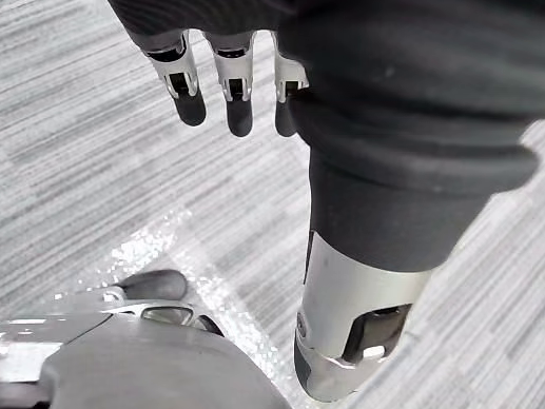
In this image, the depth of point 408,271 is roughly 7 centimetres.
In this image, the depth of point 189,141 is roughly 58 centimetres.
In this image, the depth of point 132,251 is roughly 52 centimetres.
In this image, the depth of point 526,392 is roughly 70 centimetres.
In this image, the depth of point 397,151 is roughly 6 centimetres.
